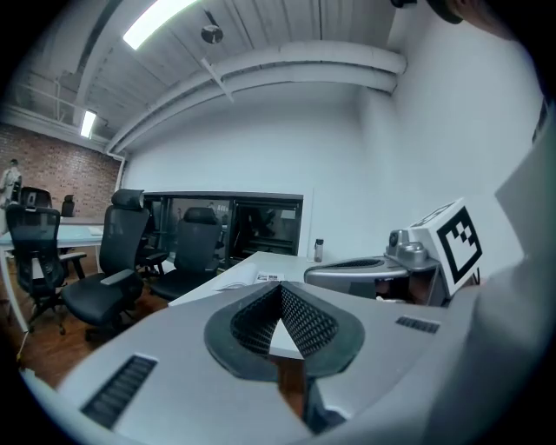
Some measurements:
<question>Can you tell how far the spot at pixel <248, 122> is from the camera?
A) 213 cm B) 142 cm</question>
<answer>B</answer>
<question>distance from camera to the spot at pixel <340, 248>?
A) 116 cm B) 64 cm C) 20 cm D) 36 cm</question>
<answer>A</answer>
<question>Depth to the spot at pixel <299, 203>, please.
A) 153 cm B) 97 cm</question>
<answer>A</answer>
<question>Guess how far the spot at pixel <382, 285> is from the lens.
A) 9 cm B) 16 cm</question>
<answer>A</answer>
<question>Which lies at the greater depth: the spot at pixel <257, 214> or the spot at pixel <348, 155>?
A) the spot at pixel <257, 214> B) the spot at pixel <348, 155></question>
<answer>A</answer>
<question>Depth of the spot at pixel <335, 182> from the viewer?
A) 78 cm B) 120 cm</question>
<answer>B</answer>
